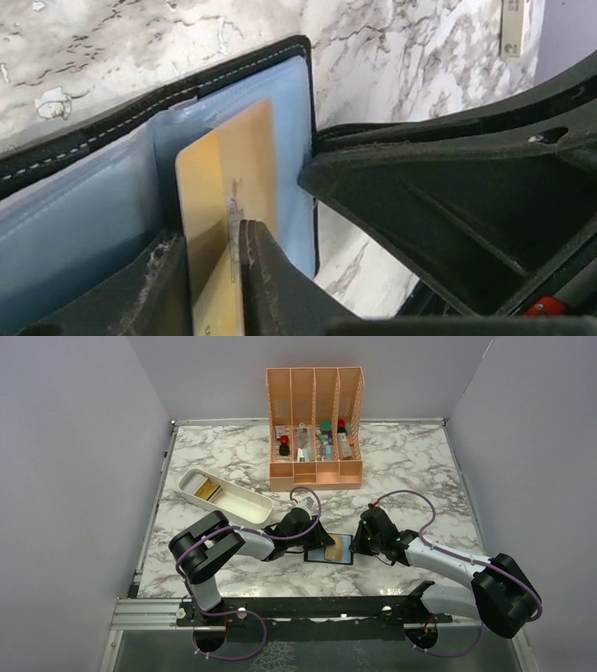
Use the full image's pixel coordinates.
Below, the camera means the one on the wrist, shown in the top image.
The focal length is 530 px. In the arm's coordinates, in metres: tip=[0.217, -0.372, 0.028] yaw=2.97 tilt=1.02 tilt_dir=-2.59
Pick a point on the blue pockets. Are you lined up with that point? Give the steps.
Blue pockets: at (41, 232)
Where the gripper would land if lowered vertically: (206, 229)
Gap right in the image: about -0.048 m
Gap up in the image: about 0.013 m
Image right, in the arm's axes = (cos(yaw), sin(yaw)) = (cos(2.97), sin(2.97)) = (-0.985, 0.171)
Image up, in the arm's axes = (-sin(yaw), cos(yaw)) = (-0.171, -0.985)
Move = gap right * image right + gap up * image up = -0.048 * (-0.985, 0.171) + 0.013 * (-0.171, -0.985) = (0.045, -0.021) m
Goal = tip + move = (0.217, -0.372) + (0.045, -0.021) = (0.262, -0.393) m
Length of the move = sqrt(0.045^2 + (-0.021)^2) = 0.050 m
Lined up (within 0.02 m)? 0.050 >= 0.02, so no
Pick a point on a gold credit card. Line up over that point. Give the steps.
Gold credit card: at (226, 157)
Where the gripper would land if lowered vertically: (206, 229)
Gap right in the image: about 0.009 m
Gap up in the image: about 0.020 m
Image right, in the arm's axes = (cos(yaw), sin(yaw)) = (cos(2.97), sin(2.97)) = (-0.985, 0.171)
Image up, in the arm's axes = (-sin(yaw), cos(yaw)) = (-0.171, -0.985)
Move = gap right * image right + gap up * image up = 0.009 * (-0.985, 0.171) + 0.020 * (-0.171, -0.985) = (-0.012, -0.018) m
Goal = tip + move = (0.217, -0.372) + (-0.012, -0.018) = (0.205, -0.390) m
Length of the move = sqrt((-0.012)^2 + (-0.018)^2) = 0.022 m
Lined up already (within 0.02 m)? 0.022 >= 0.02, so no
